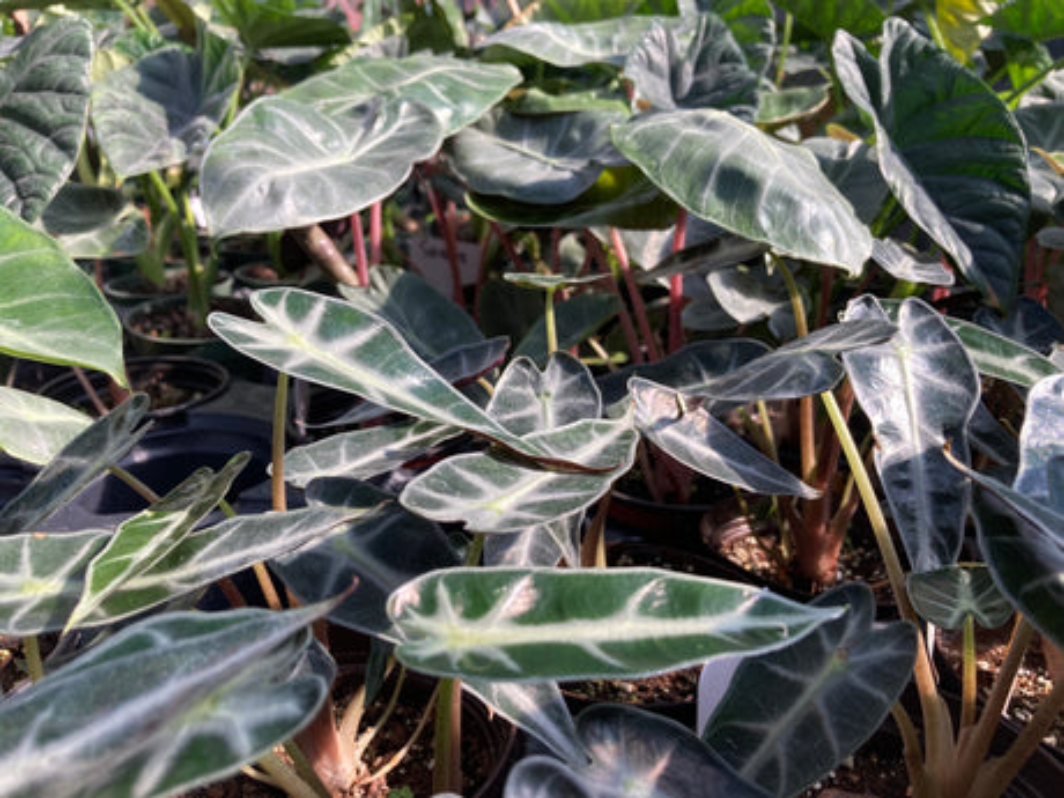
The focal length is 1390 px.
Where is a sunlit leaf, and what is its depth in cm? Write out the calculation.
Position in the image: (944, 151)
Edge pixels: (884, 26), (1014, 294)
Size in pixels = √((1014 − 884)² + (294 − 26)²) = 298 px
Real size ≈ 17.5 cm
Distance from the camera = focal length × real size / size in pixels = 1390 × 17.5 / 298 = 81.6 cm
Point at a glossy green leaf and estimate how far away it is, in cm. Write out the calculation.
Position in the image: (584, 623)
Edge pixels: (399, 623), (838, 614)
Size in pixels = √((838 − 399)² + (623 − 614)²) = 439 px
Real size ≈ 16.5 cm
Distance from the camera = focal length × real size / size in pixels = 1390 × 16.5 / 439 = 52.2 cm
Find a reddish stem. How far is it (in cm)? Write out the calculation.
Position in the image: (676, 287)
Edge pixels: (674, 350), (681, 211)
Size in pixels = √((681 − 674)² + (350 − 211)²) = 139 px
Real size ≈ 8.9 cm
Distance from the camera = focal length × real size / size in pixels = 1390 × 8.9 / 139 = 89.0 cm
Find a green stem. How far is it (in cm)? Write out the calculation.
Position in the image: (278, 442)
Edge pixels: (276, 510), (281, 373)
Size in pixels = √((281 − 276)² + (510 − 373)²) = 137 px
Real size ≈ 6.3 cm
Distance from the camera = focal length × real size / size in pixels = 1390 × 6.3 / 137 = 63.9 cm
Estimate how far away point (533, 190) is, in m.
0.846
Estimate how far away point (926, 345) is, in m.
0.656
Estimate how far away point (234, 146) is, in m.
0.780
